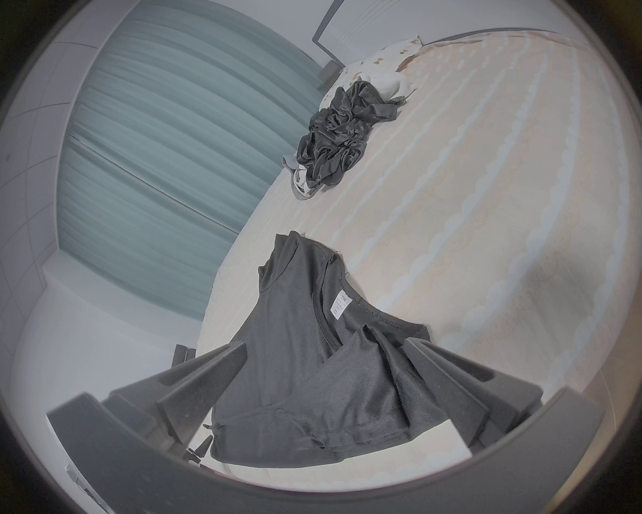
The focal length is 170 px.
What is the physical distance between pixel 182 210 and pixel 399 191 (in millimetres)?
1876

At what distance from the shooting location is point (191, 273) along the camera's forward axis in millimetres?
1759

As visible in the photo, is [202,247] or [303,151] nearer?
[303,151]

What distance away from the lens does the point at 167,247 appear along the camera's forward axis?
4.879 feet

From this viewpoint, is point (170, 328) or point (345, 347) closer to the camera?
point (345, 347)

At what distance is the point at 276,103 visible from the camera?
3.689 ft

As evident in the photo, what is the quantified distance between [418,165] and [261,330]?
41.7cm

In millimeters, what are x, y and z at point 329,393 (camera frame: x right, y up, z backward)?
(9, -141, -152)

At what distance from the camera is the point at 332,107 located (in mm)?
377

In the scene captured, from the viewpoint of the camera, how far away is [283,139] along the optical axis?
1317 mm

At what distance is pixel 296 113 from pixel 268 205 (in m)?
0.992

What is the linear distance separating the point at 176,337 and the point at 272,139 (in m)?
2.662

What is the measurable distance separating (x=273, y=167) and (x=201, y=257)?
4.049ft

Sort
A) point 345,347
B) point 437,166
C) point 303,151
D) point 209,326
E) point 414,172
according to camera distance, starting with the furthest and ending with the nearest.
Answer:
point 209,326, point 303,151, point 414,172, point 437,166, point 345,347

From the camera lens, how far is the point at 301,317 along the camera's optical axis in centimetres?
26.5

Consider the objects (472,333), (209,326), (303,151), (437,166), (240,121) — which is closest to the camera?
(472,333)

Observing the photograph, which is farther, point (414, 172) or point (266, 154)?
point (266, 154)

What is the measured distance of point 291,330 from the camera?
267 mm

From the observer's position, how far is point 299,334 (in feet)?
0.821

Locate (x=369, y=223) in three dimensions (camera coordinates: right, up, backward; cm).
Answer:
(7.2, 5.0, -24.9)

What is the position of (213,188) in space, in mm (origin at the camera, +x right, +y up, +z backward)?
(-983, 626, -1363)

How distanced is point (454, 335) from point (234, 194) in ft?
5.737

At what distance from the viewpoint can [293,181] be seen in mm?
483
